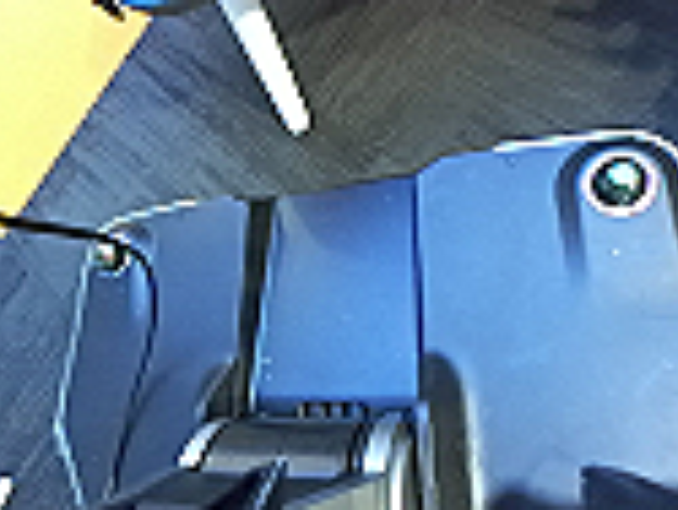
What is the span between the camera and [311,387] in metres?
0.480

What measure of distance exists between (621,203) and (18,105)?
1278mm

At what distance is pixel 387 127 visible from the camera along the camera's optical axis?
80.4cm

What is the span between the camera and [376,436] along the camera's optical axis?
0.350 meters

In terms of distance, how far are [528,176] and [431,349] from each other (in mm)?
185

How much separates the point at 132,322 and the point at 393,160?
46.9cm

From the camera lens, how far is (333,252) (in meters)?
0.536

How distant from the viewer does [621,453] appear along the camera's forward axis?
346mm

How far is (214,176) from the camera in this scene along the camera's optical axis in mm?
912

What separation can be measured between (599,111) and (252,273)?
1.834 feet

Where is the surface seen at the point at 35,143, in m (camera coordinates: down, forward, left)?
(-0.251, 1.098, 0.683)

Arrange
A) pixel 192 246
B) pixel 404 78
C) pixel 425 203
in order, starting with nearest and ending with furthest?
pixel 425 203
pixel 192 246
pixel 404 78

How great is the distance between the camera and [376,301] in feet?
1.615

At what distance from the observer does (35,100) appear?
44.26 inches

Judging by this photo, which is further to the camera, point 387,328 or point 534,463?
point 387,328

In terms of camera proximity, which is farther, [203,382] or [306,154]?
[306,154]

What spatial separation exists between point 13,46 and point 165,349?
1.090m

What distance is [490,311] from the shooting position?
41.4cm

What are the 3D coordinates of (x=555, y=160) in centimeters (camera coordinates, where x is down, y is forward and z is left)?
(-8.8, 42.8, -20.0)

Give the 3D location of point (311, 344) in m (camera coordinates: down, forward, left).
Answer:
(0.094, 0.499, 0.028)

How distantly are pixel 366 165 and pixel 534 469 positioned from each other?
0.556 metres

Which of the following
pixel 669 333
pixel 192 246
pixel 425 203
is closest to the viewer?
pixel 669 333
